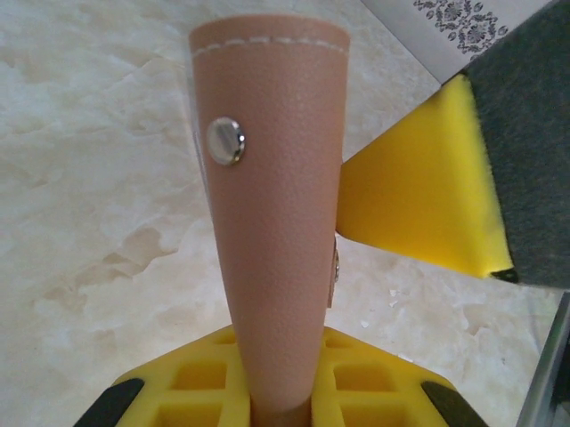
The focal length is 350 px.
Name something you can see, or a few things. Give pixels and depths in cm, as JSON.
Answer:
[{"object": "metal snap stud", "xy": [227, 140], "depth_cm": 4.8}]

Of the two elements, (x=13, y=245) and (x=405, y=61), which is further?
(x=405, y=61)

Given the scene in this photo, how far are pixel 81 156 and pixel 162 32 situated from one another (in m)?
0.183

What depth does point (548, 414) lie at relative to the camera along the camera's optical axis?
308mm

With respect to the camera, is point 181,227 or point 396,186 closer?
point 396,186

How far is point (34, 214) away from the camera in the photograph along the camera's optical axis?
21.3 cm

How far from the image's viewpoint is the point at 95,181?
0.794ft

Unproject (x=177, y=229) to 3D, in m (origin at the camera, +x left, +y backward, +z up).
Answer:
(0.072, -0.250, -0.009)

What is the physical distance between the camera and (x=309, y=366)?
0.192 ft

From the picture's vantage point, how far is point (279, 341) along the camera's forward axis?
55mm

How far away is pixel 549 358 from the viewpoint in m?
0.349

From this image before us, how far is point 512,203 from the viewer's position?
0.054 meters

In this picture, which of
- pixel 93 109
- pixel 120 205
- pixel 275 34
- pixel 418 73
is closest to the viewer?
pixel 275 34

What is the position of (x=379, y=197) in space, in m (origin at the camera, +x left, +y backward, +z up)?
(-0.020, -0.071, 0.004)

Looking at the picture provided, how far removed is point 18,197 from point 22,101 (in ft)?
0.269

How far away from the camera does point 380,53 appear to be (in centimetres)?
56.5

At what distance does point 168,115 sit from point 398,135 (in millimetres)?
274

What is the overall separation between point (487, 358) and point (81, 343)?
0.326 meters
